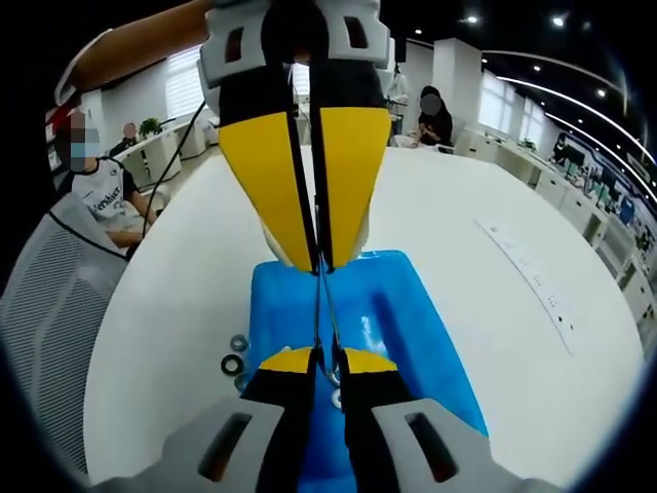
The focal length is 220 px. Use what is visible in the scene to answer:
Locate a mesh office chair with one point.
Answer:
[50, 309]

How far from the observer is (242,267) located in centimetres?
22.7

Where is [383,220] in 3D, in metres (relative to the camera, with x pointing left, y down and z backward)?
(-0.075, -0.045, -0.305)

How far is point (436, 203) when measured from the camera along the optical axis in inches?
14.02

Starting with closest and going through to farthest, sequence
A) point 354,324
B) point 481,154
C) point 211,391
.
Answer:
point 211,391
point 354,324
point 481,154

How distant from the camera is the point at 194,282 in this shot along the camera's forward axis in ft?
0.670

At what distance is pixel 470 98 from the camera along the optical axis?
2772mm

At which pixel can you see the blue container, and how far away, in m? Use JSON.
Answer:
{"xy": [416, 309], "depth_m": 0.147}

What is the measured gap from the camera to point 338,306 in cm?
19.1

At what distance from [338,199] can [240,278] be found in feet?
0.624

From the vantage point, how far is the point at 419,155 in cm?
60.7

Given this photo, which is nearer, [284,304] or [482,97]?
[284,304]

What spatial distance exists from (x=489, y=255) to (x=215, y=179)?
1.796 ft

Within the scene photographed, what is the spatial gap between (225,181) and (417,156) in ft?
1.796

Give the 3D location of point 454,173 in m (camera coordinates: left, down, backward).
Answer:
(-0.346, -0.220, -0.512)

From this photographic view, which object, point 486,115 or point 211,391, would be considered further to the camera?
point 486,115

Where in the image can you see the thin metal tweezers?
(323, 298)

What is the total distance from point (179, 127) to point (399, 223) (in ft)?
13.050

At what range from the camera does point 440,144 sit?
1801mm

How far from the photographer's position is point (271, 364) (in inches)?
3.31

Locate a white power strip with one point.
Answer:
(526, 269)
